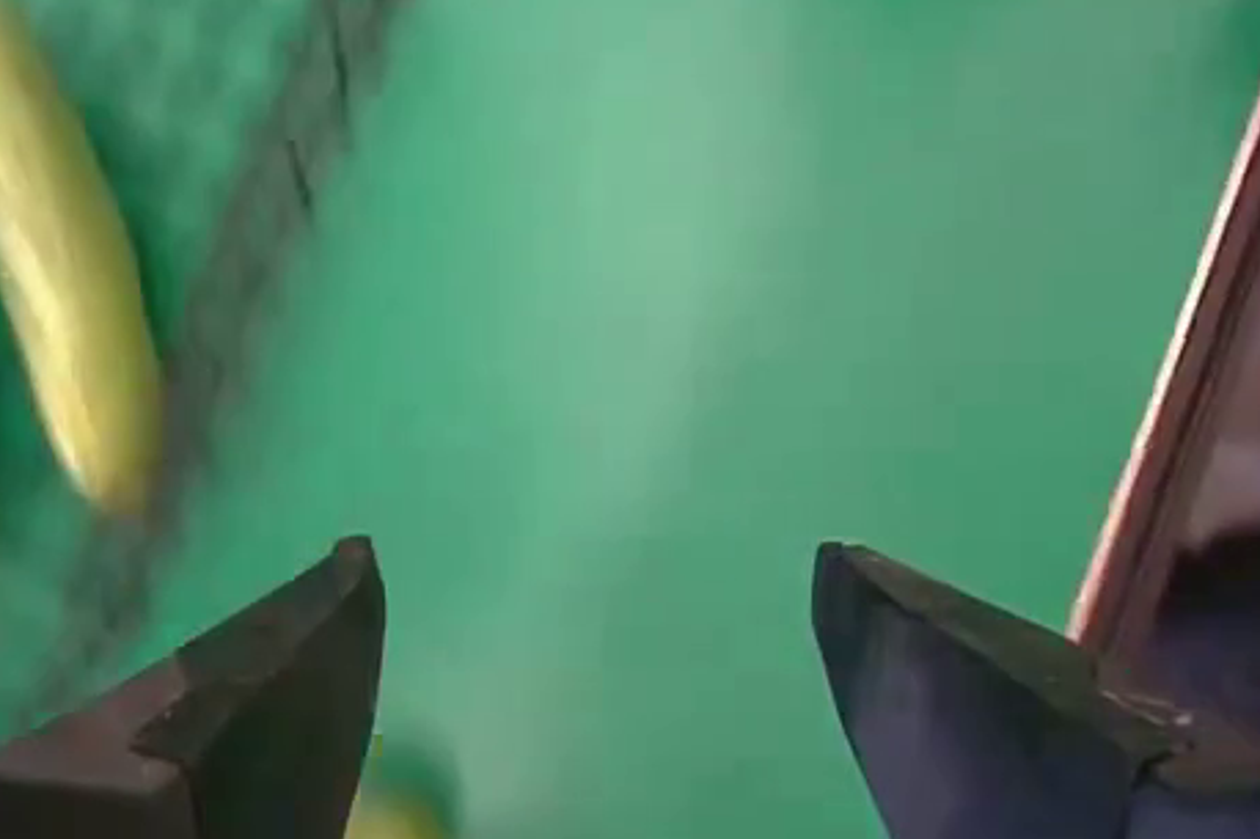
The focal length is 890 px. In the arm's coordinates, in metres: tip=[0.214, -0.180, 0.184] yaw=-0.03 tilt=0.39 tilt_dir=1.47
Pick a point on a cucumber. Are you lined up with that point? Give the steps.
Cucumber: pixel (53, 235)
Spot straight below the gripper: (537, 503)
Offset right in the picture ~ -0.146 m
Offset up in the picture ~ 0.082 m
Picture right, in the arm's axes = (cos(yaw), sin(yaw)) = (cos(-0.03), sin(-0.03)) = (1.000, -0.030)
Picture up, in the arm's axes = (-sin(yaw), cos(yaw)) = (0.030, 1.000)
Move = offset right * picture right + offset up * picture up = -0.146 * (1.000, -0.030) + 0.082 * (0.030, 1.000) = (-0.144, 0.086) m
New position = tip + move = (0.214, -0.180) + (-0.144, 0.086) = (0.070, -0.094) m
Distance to move = sqrt((-0.144)**2 + 0.086**2) = 0.168 m
Lined up (within 0.02 m)? 0.168 >= 0.02, so no
